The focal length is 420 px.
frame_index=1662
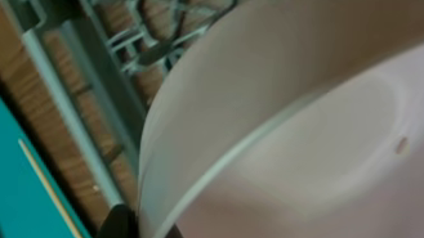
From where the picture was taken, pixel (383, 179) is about 148 mm away.
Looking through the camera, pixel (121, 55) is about 353 mm away.
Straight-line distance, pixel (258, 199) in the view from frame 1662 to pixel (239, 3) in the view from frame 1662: 208 mm.
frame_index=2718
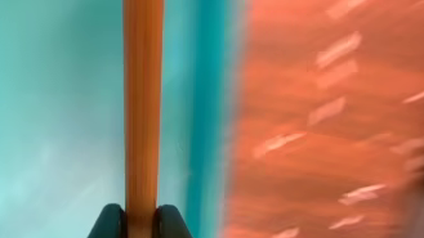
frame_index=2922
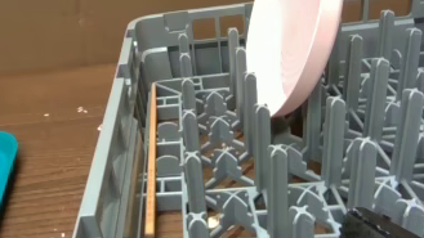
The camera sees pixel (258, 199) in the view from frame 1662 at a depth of 145 mm.
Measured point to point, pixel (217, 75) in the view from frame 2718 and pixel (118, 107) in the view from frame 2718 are 45 mm apart.
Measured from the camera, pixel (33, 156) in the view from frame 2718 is 182 mm away.
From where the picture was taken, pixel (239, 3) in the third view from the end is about 319 mm away.
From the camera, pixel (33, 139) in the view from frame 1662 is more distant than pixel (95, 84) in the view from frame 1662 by 99 mm.
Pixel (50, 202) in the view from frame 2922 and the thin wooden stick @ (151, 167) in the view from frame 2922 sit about 98 mm from each other.
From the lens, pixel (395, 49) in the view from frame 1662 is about 67 mm away.
